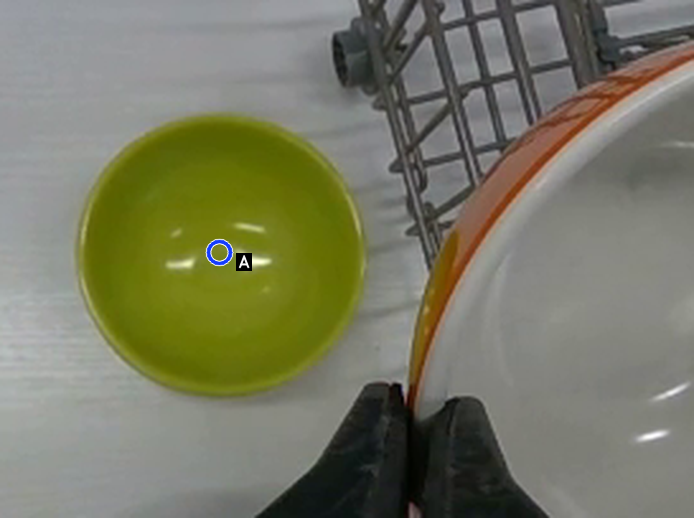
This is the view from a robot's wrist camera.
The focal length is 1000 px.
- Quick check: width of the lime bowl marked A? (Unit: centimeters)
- 11.2 cm.
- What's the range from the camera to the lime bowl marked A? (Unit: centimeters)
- 43.0 cm.
